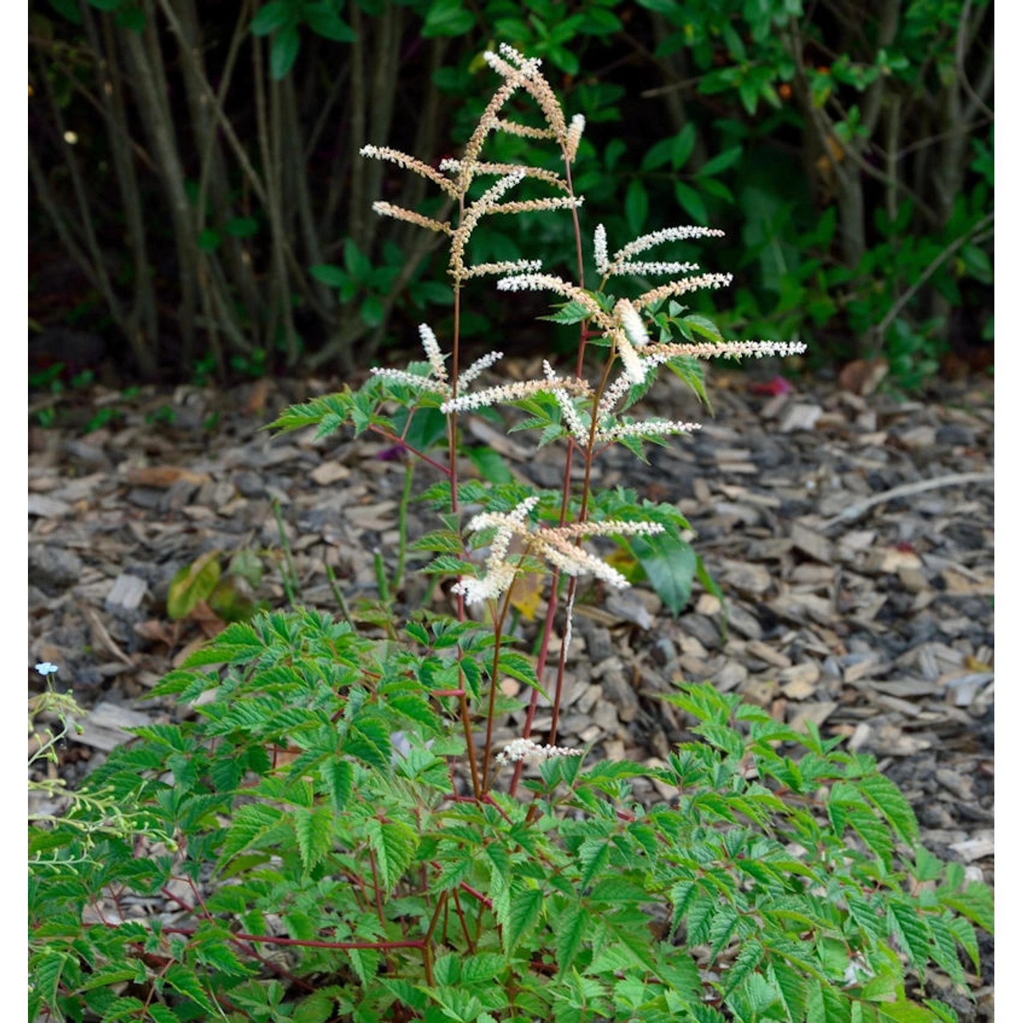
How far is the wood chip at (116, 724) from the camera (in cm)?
239.3
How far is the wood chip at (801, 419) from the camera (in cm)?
368.4
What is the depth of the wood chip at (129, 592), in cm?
276.2
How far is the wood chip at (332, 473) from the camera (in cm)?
325.4
